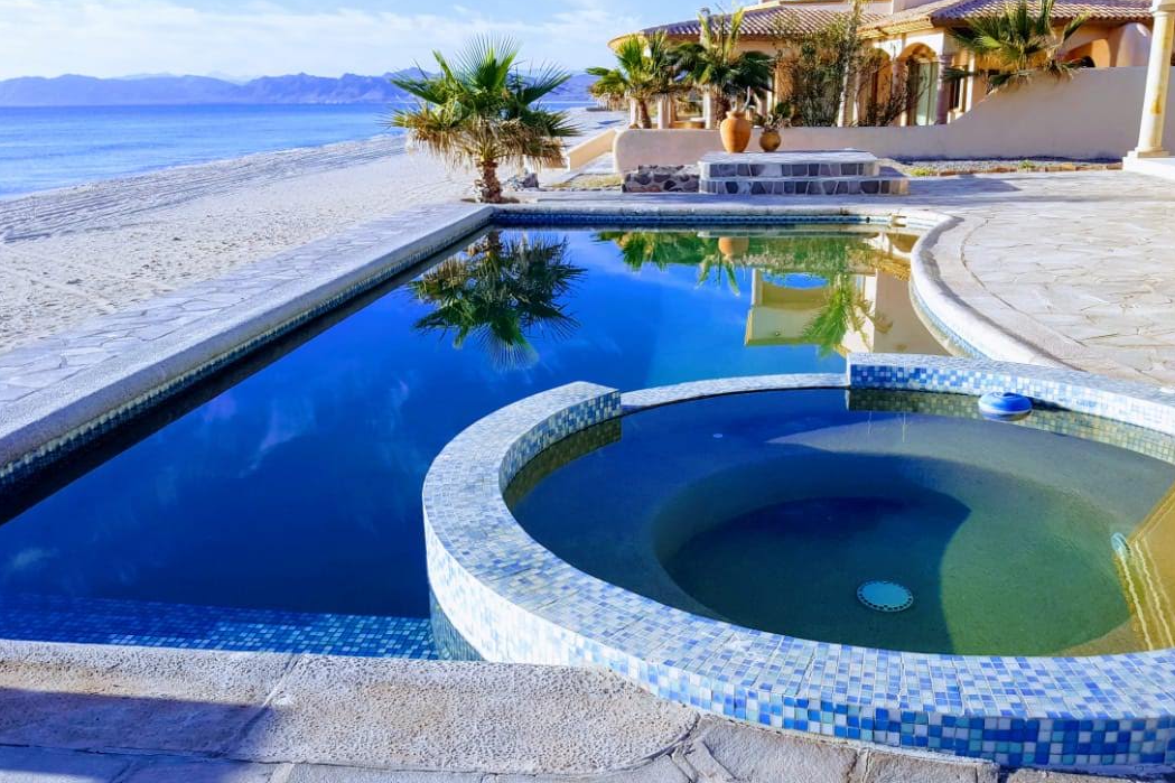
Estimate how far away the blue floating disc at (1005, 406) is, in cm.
535.5
